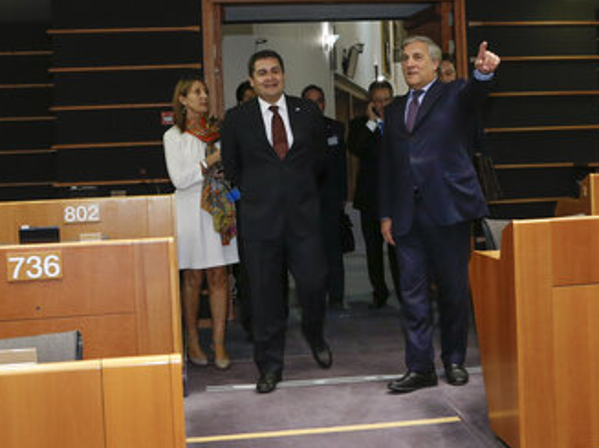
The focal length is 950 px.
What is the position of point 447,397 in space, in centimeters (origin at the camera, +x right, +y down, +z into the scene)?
(59, 69, 372)

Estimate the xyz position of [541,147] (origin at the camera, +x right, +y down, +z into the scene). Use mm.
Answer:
(1968, -625, 7630)

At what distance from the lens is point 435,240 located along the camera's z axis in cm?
371

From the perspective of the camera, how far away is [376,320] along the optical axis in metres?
5.78

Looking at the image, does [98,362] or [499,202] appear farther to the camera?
[499,202]

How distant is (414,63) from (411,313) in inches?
39.0

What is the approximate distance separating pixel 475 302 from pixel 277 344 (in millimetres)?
1149

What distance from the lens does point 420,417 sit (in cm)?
350

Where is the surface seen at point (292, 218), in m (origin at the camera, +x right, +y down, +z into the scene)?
(-0.03, -0.02, 4.08)

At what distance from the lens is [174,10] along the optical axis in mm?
7136

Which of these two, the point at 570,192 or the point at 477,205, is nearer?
the point at 477,205

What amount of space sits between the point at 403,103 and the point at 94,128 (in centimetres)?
386

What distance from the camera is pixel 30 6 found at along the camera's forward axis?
8.10 metres

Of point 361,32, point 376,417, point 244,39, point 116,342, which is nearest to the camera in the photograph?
point 116,342

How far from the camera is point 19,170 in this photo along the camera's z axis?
9.03m

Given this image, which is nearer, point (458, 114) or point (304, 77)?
point (458, 114)

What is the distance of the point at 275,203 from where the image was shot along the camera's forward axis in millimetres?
4069

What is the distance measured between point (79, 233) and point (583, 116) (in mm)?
4834

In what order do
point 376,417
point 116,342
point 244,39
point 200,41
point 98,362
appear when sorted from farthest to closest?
point 244,39, point 200,41, point 376,417, point 116,342, point 98,362

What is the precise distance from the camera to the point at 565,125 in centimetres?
764

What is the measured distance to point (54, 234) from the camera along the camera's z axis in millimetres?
3400

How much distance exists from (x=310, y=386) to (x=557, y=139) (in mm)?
4335

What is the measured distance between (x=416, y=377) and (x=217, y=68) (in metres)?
3.67
